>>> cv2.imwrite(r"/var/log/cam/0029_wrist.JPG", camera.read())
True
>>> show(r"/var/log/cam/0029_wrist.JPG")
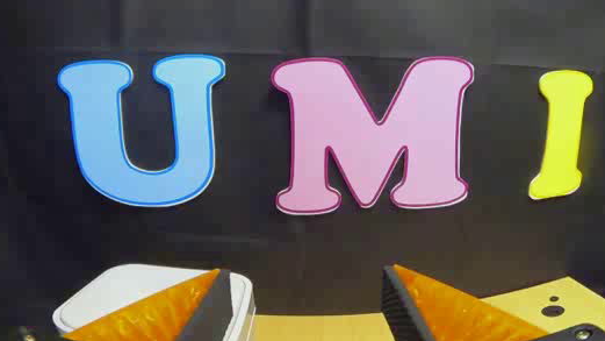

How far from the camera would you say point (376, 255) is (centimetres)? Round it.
approximately 72 cm
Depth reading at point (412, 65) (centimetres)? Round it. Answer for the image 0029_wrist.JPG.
approximately 61 cm
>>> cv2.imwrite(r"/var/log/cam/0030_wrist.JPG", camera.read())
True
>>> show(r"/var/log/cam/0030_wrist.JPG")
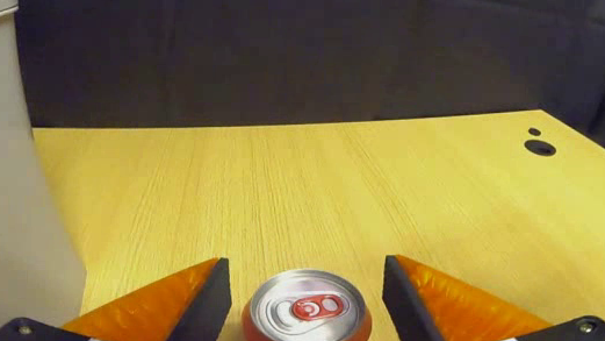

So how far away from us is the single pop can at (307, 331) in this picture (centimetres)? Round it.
approximately 15 cm
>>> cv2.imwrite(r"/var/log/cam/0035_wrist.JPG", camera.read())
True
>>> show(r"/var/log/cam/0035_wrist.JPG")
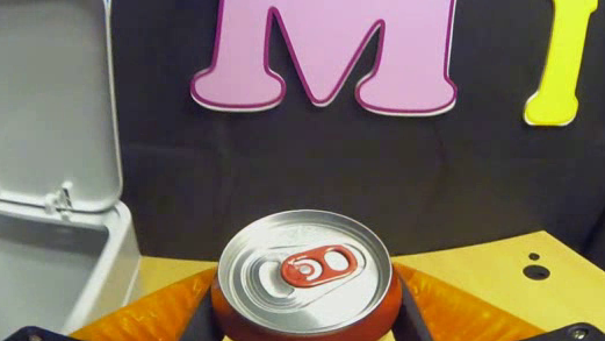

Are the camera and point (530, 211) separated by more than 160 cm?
no
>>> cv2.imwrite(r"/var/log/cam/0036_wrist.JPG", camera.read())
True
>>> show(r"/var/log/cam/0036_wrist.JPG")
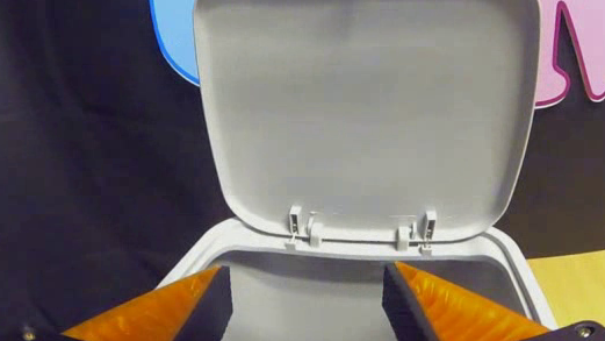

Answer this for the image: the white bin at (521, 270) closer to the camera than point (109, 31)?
yes
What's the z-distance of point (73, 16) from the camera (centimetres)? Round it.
approximately 42 cm
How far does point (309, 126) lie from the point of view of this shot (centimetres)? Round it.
approximately 22 cm
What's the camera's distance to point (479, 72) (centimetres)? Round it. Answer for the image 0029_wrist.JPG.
approximately 61 cm
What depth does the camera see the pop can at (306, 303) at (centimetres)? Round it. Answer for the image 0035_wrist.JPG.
approximately 11 cm
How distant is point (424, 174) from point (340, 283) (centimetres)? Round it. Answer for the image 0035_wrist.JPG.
approximately 48 cm
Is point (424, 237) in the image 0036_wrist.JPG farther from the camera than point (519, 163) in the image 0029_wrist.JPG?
no
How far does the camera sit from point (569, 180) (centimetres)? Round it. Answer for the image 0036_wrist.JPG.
approximately 43 cm
